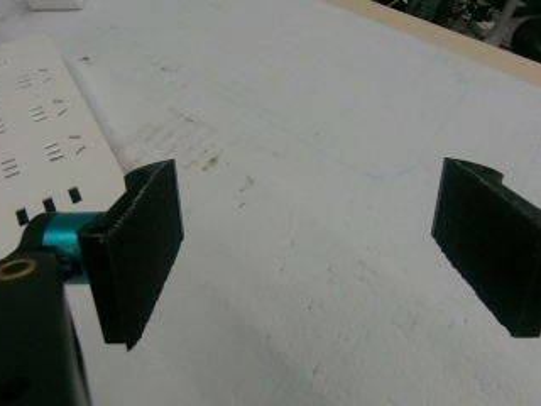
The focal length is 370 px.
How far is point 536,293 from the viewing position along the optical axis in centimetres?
7.6

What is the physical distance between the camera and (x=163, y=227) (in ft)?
0.326

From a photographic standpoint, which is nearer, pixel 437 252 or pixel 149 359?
pixel 149 359

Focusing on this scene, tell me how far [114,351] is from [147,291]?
12.2 cm

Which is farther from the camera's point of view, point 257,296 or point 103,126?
point 103,126

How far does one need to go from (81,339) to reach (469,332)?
204mm

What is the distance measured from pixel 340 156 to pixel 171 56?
0.190 metres

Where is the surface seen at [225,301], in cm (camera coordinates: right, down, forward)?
(-2.4, 5.4, 20.3)

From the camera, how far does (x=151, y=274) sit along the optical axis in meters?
0.091

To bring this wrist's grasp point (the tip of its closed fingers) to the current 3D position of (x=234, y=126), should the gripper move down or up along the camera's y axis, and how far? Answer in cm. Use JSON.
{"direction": "up", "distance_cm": 6.6}

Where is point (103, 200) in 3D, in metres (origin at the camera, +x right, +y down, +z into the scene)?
(-0.092, -0.001, 0.206)

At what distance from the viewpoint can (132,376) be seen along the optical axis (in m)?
0.180

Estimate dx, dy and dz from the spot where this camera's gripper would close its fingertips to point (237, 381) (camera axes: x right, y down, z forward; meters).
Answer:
(-0.027, 0.080, 0.067)

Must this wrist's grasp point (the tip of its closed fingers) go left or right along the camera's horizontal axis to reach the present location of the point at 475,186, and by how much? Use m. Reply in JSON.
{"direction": "right", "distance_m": 0.041}

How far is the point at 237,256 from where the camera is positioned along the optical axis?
8.65 inches

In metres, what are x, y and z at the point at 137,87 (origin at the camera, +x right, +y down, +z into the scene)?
(-0.113, -0.099, 0.315)

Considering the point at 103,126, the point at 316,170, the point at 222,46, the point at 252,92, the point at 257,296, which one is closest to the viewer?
the point at 257,296

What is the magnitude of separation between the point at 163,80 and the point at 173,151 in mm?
89

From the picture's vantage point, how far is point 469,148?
0.278 meters

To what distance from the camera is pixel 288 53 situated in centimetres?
35.1

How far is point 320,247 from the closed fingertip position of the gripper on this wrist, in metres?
0.115

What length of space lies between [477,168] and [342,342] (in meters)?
0.126

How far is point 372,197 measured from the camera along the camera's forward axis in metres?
0.248

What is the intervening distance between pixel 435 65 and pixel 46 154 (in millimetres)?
332

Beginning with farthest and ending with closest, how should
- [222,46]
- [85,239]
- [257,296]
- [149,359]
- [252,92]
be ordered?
1. [222,46]
2. [252,92]
3. [257,296]
4. [149,359]
5. [85,239]

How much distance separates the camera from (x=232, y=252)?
0.221 m
